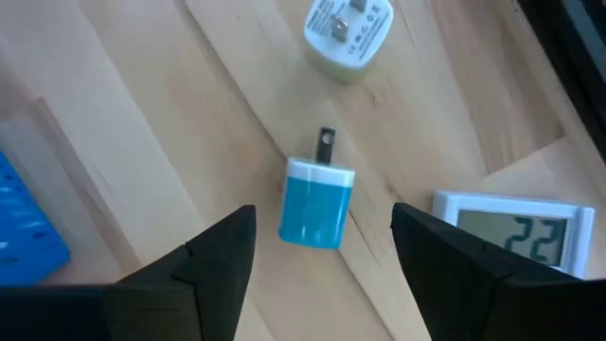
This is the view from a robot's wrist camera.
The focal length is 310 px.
Prompt: What lateral offset separates the small white display at pixel (517, 232) from the gripper's fingertips?
Response: Right 8.7 centimetres.

Prompt: Shift needed to aim at the pale green plug cube at pixel (349, 34), excluding any forward motion?
Response: Right 0.8 centimetres; up 6.2 centimetres.

Prompt: How far are the tips of the gripper jaws from the blue plug cube at pixel (317, 201)?
Response: Approximately 2.1 centimetres.

Prompt: in the cam frame, jaws up or down toward the small white display at pixel (517, 232)
Response: Down.

Prompt: Robot self-check: advance 6 centimetres in gripper direction; still short of the small white display at pixel (517, 232)?
Response: No.

